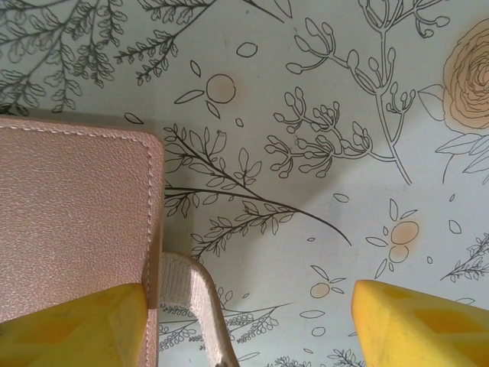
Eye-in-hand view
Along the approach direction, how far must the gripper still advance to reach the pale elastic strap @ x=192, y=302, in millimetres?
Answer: 10
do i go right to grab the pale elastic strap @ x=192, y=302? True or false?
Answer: False
